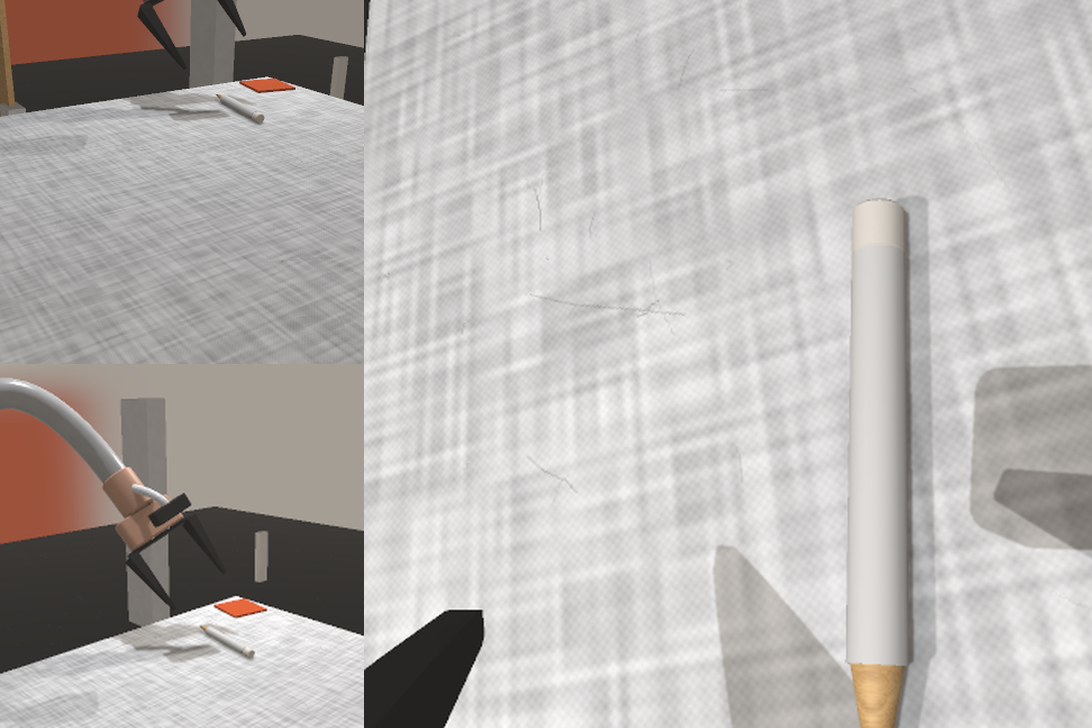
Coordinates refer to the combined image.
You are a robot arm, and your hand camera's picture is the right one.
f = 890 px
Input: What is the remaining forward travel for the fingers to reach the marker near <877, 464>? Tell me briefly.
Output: 8.2cm or so.
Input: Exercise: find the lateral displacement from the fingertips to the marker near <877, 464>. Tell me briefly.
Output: Best guess: 1.2cm right.
